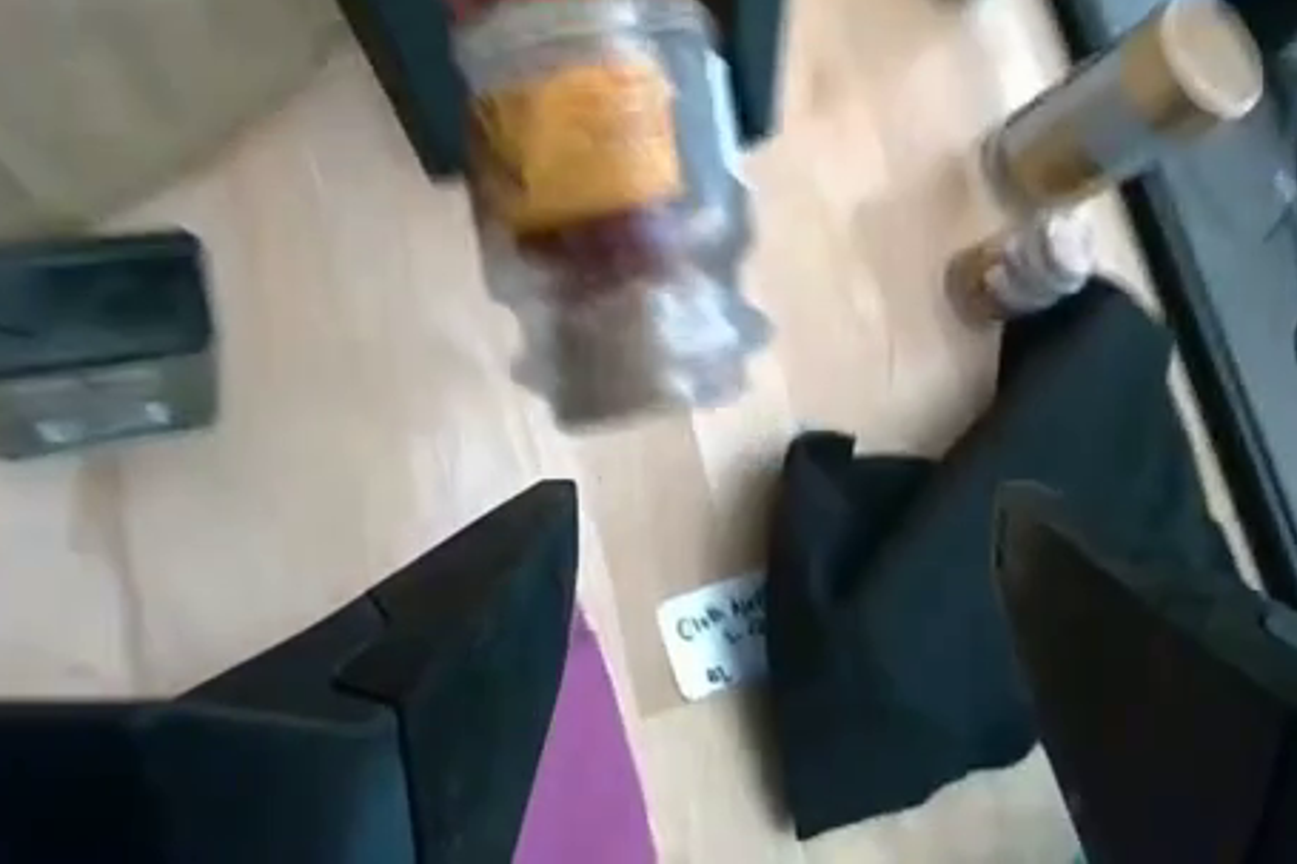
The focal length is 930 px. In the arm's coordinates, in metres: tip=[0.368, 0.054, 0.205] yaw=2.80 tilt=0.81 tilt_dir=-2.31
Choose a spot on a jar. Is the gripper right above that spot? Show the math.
Jar: at (585, 192)
Where the gripper would land: (476, 639)
Gap right in the picture ≈ -0.025 m, after correcting for the viewing angle (in raw pixels, the point is right of the landing spot)
Gap up in the picture ≈ 0.041 m
Picture right, in the arm's axes = (cos(yaw), sin(yaw)) = (cos(2.80), sin(2.80)) = (-0.942, 0.335)
Picture up, in the arm's axes = (-sin(yaw), cos(yaw)) = (-0.335, -0.942)
Move = gap right × picture right + gap up × picture up = -0.025 × (-0.942, 0.335) + 0.041 × (-0.335, -0.942) = (0.010, -0.047) m
Target = tip + move = (0.368, 0.054) + (0.010, -0.047) = (0.378, 0.007) m
Distance to move = √(0.010² + (-0.047)²) = 0.048 m
Lined up (within 0.02 m)? 0.048 ≥ 0.02, so no
